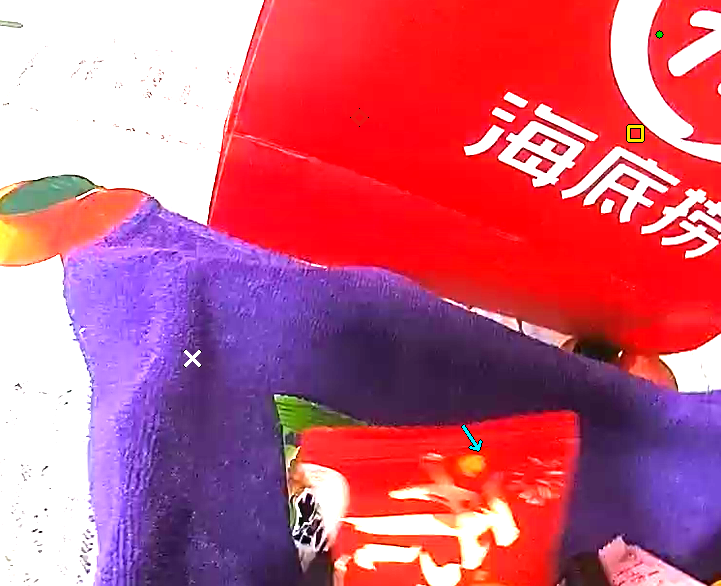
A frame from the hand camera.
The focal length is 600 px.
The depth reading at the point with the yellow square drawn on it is 148 mm.
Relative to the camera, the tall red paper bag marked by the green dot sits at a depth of 121 mm.
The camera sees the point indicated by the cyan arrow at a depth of 113 mm.
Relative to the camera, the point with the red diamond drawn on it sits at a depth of 163 mm.
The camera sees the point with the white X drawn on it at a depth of 150 mm.
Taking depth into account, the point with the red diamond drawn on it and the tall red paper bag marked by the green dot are 83 mm apart.
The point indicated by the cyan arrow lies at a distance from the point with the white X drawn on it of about 78 mm.
